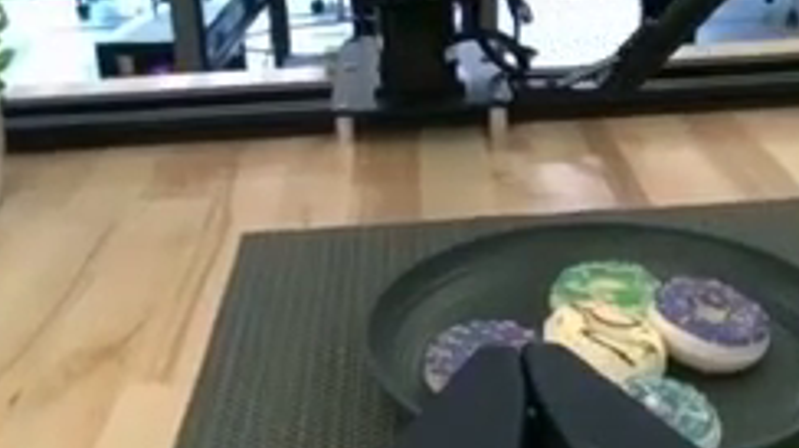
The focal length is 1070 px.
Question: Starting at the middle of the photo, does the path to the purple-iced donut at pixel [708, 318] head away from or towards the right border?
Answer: Towards.

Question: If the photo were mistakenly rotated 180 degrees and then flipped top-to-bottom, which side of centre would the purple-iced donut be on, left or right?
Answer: Left.

